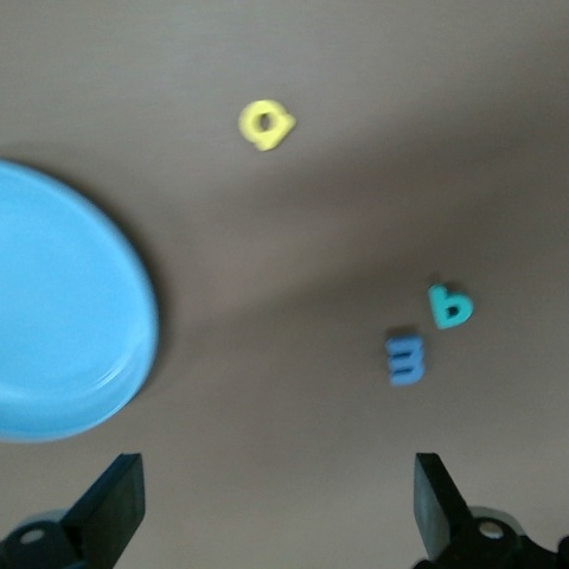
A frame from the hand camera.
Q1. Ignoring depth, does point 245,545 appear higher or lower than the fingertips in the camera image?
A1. Lower.

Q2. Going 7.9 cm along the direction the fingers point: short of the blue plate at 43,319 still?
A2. Yep.

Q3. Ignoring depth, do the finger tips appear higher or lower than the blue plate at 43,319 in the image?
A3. Lower.

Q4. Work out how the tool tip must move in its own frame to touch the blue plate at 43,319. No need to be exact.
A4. Left 17 cm / up 3 cm / forward 15 cm.

